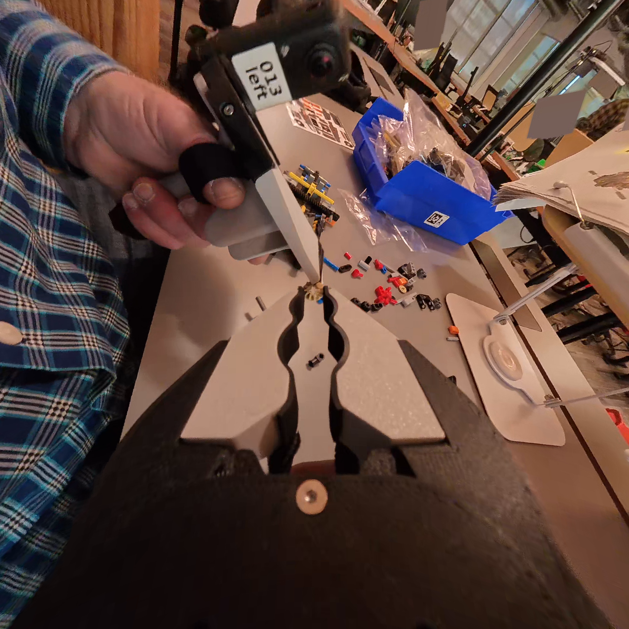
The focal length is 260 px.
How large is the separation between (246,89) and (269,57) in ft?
0.091

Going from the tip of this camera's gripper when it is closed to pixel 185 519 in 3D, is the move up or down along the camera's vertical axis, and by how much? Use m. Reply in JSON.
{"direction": "down", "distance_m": 0.051}

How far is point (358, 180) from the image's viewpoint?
1.662ft

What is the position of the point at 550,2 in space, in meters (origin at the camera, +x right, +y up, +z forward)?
(4.404, 5.817, 4.924)

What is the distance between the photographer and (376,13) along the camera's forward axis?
62.37 inches

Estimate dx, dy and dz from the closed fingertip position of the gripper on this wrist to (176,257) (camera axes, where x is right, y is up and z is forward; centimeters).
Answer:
(-12.5, 3.7, 8.6)

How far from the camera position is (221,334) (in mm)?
220

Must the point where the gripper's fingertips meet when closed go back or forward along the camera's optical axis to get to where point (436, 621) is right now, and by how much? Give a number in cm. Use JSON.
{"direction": "back", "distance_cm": 11.6}

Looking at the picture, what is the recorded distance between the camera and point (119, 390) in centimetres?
18.2

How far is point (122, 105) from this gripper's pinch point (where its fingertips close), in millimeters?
155

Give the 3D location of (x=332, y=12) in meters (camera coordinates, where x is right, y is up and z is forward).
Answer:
(0.011, 0.181, 0.159)

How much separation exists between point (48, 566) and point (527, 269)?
14.133 ft

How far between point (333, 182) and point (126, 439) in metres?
0.477

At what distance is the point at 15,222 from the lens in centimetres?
12.3

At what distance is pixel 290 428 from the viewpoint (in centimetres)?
7.5

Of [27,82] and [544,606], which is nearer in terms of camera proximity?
[544,606]

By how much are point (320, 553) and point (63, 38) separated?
271 mm

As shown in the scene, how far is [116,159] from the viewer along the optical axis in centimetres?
17.3

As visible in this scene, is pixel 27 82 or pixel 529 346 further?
pixel 529 346

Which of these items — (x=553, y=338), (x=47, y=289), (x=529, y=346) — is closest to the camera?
(x=47, y=289)

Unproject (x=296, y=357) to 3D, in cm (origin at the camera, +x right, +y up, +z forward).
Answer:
(-1.6, -3.9, 24.2)

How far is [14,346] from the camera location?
0.107 metres

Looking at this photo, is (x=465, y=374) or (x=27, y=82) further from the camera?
(x=465, y=374)

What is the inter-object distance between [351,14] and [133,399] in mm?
1958

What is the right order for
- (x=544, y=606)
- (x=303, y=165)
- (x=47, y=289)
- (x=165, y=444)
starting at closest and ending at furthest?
(x=544, y=606), (x=165, y=444), (x=47, y=289), (x=303, y=165)

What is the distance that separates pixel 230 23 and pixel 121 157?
0.923 m

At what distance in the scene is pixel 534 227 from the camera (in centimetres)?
168.5
